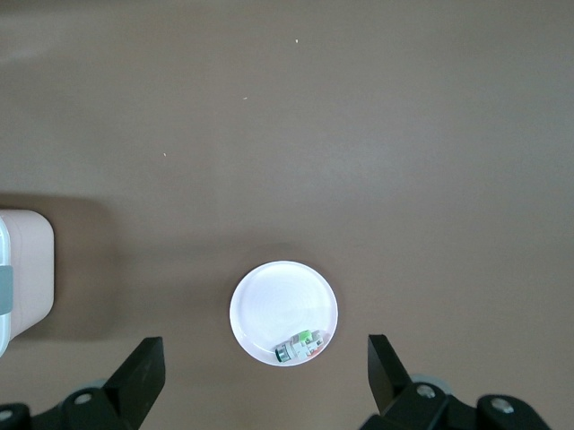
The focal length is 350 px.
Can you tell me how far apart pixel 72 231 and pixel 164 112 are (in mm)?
262

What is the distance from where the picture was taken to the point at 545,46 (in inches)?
22.74

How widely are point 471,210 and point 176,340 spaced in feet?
1.846

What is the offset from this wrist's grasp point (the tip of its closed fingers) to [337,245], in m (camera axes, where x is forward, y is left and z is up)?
(0.436, -0.095, 0.010)

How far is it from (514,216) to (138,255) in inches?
25.80

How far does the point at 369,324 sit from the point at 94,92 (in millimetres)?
620

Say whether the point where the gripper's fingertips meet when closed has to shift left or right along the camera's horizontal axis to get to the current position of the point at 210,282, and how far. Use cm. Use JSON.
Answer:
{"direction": "left", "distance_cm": 12.6}

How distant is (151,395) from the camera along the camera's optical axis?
0.133m

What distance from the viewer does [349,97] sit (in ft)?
1.915

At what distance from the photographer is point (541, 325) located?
60.8cm

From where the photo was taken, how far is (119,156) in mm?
590

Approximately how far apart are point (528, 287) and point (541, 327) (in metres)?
0.077

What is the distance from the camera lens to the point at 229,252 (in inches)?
23.66

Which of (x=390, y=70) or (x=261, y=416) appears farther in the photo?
(x=261, y=416)

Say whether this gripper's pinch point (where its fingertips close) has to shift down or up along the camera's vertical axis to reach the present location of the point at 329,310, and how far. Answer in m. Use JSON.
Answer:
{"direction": "down", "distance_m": 0.103}

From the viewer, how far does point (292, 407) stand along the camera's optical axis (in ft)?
2.025

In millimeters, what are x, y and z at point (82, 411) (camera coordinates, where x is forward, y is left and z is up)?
(97, 58, -55)

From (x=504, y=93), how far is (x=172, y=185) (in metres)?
0.586

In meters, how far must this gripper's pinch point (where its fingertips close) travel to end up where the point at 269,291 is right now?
0.445

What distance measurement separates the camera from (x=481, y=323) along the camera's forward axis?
0.608m

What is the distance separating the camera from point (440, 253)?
23.64 inches

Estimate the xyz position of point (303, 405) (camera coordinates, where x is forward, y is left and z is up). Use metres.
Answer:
(0.617, -0.026, -0.338)

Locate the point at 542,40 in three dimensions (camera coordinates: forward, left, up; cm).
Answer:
(57.7, -42.4, 29.5)
